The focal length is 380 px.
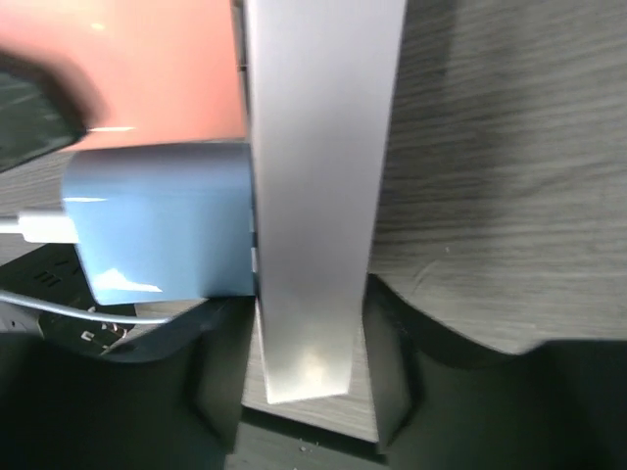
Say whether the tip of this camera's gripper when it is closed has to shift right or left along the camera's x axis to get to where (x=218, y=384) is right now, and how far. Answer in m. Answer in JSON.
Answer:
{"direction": "left", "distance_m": 0.020}

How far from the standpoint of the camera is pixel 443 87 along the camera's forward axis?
0.118m

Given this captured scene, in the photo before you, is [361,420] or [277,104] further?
[361,420]

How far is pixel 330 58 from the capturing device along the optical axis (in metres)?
0.074

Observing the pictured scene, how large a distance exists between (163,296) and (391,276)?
0.092 meters

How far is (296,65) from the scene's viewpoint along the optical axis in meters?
0.074

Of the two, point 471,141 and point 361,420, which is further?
point 361,420

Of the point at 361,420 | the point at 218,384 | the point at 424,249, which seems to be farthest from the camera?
the point at 361,420

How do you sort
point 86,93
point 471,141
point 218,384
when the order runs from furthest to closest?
point 471,141, point 218,384, point 86,93

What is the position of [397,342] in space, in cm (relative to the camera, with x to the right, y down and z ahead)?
(1.8, 2.4, 8.6)

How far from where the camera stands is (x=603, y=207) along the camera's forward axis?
0.113 metres

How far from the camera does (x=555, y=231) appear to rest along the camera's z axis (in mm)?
122

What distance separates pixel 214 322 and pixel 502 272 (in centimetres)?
10.2

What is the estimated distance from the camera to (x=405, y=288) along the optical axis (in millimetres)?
159

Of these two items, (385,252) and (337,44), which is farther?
(385,252)

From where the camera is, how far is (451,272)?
0.146m

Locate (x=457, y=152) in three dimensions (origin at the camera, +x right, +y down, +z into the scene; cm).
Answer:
(4.6, -2.7, 12.5)

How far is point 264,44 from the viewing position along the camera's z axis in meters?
0.072

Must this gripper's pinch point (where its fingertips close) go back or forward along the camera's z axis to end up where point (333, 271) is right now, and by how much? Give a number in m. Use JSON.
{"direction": "back", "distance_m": 0.042}

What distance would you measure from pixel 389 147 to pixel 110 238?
0.303 ft

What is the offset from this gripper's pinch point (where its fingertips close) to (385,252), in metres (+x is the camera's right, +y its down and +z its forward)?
(0.031, -0.011, 0.006)

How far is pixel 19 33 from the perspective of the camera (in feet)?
0.214

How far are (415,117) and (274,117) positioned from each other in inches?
2.50

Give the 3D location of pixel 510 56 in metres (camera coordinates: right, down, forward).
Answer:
(0.055, -0.050, 0.107)

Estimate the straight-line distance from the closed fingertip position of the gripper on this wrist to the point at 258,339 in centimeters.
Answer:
9.1
